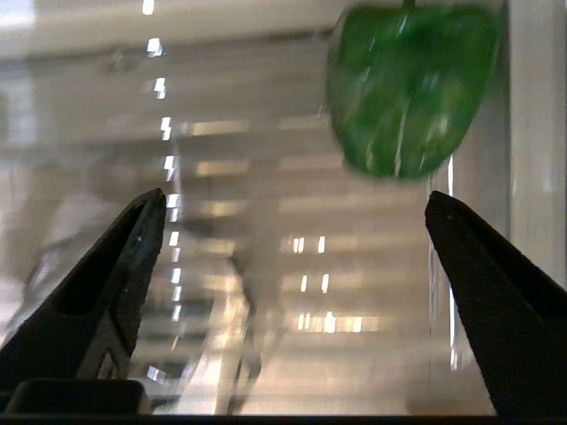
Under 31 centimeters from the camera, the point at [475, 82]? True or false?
True
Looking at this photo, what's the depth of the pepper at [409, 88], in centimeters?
Roughly 15.7 centimeters
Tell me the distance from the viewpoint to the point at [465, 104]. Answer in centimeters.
Roughly 15.5 centimeters
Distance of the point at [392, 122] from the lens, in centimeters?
Roughly 16.1 centimeters
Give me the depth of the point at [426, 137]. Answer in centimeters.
Roughly 16.0 centimeters
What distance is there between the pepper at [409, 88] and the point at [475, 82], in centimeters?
Roughly 2.5 centimeters
